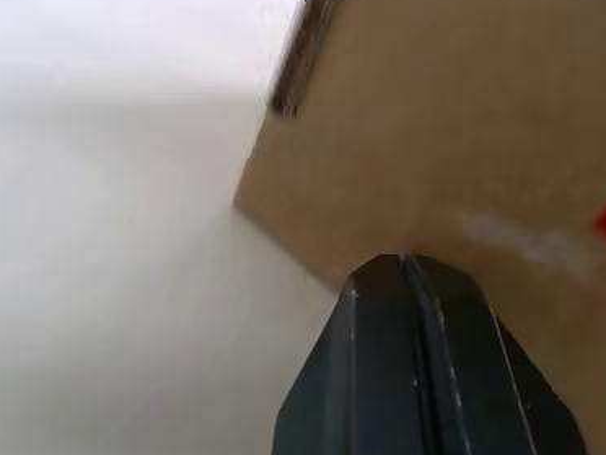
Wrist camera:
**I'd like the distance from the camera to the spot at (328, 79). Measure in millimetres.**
91

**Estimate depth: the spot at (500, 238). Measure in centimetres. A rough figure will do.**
8

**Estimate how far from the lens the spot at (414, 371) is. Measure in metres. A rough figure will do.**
0.06

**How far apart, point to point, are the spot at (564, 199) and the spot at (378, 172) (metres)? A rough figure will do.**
0.03

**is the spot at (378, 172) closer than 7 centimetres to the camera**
no

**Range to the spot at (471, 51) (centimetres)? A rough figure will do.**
8

